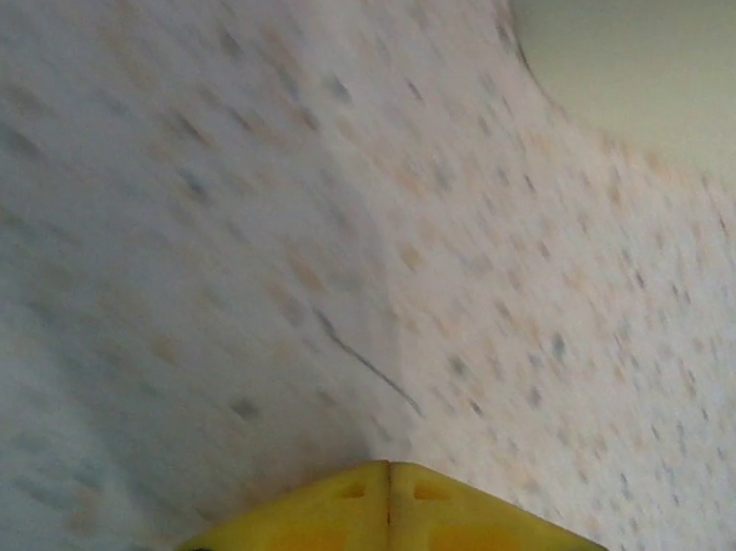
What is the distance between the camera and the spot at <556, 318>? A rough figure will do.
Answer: 11 centimeters.
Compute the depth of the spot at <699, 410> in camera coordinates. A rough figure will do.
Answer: 14 centimeters.
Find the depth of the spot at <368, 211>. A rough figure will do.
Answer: 9 centimeters.
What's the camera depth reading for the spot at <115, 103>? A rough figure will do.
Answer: 7 centimeters.
